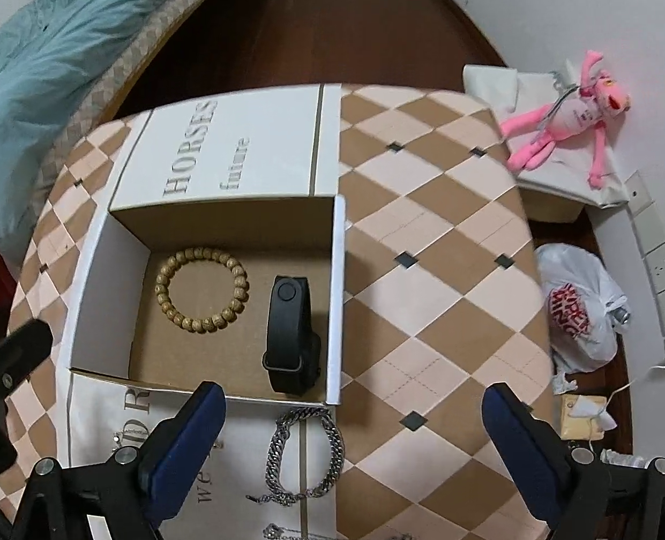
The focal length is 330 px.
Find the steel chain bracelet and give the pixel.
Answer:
(304, 456)

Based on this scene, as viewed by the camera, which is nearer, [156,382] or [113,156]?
[156,382]

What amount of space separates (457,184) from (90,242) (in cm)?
37.0

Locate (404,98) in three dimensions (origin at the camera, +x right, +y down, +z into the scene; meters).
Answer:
(0.078, -0.194, 0.330)

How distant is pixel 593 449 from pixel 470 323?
668mm

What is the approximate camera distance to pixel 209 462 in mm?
197

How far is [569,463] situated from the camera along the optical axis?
56mm

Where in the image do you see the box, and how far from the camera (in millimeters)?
[336, 304], 166 millimeters

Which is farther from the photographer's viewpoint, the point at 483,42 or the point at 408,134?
the point at 483,42

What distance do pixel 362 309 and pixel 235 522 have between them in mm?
187

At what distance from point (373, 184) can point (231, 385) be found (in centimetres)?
20.0

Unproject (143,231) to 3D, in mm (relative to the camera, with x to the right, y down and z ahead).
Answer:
(-151, -33, 234)

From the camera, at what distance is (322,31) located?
3.983 feet

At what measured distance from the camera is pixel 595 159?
0.544 metres

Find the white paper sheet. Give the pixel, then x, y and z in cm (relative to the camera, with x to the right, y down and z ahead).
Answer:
[247,143], at (-8.7, -12.9, 31.2)

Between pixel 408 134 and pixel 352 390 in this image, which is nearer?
pixel 352 390

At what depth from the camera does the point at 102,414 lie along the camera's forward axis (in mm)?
211

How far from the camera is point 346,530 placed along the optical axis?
0.174 metres

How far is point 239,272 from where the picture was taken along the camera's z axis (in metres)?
0.246

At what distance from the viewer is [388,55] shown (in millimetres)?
1101
